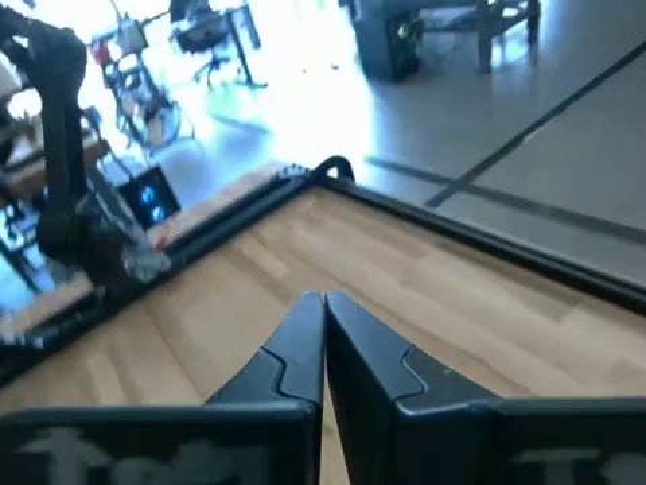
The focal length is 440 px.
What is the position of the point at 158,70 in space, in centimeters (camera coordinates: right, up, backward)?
(-167.3, 174.0, -428.4)

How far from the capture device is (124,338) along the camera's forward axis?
581 mm

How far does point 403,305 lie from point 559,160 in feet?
6.482

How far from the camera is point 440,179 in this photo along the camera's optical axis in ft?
7.458

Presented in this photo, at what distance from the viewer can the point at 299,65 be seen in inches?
182.54

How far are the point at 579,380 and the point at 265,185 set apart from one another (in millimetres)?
556

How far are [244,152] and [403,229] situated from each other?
2798 mm

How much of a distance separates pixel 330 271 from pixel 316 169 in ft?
0.809

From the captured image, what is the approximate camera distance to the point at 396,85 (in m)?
3.500

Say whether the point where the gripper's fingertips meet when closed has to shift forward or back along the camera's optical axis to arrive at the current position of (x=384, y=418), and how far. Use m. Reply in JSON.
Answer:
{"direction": "back", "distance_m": 0.045}

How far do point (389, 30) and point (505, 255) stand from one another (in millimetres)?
3261

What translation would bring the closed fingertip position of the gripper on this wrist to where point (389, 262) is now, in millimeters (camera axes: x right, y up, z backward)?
(82, -7, -456)

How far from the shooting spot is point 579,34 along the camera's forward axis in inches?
129.62

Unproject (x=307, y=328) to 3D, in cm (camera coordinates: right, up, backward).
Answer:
(-0.3, -1.6, -8.3)

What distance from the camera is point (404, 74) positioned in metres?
3.532

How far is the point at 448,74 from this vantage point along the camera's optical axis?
11.084ft

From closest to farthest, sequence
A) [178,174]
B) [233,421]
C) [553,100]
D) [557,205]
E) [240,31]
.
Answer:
[233,421], [557,205], [553,100], [178,174], [240,31]

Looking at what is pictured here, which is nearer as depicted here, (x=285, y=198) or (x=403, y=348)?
(x=403, y=348)

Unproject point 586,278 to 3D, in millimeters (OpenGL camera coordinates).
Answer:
(259, -35, -452)

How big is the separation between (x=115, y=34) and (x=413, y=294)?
4306 millimetres

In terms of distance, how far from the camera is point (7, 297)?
2.347 meters

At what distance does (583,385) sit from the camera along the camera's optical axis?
384 millimetres

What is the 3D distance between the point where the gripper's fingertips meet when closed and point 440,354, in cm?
36.1

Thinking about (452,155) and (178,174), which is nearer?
(452,155)

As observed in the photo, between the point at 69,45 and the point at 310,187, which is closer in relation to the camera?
the point at 69,45

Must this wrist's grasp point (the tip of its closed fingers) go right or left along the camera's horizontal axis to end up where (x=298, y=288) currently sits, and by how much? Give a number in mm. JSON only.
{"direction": "left", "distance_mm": 35}

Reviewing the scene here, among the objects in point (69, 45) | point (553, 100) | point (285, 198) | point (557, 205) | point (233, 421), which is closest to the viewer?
point (233, 421)
